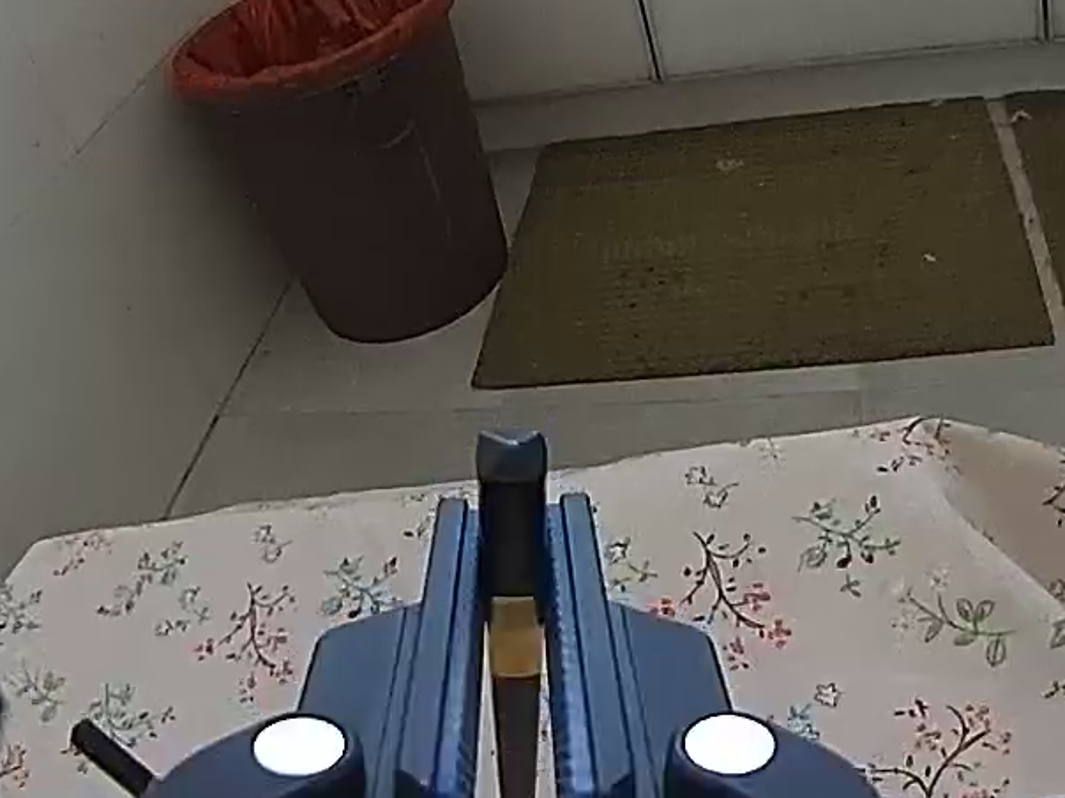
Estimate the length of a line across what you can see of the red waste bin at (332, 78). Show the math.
True span ~ 21.5 cm
Edge pixels: (239, 177), (476, 129)
Span in the image = sqrt((476 - 239)**2 + (177 - 129)**2) = 242 px
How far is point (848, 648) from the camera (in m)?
0.372
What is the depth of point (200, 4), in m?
1.032
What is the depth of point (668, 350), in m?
0.920
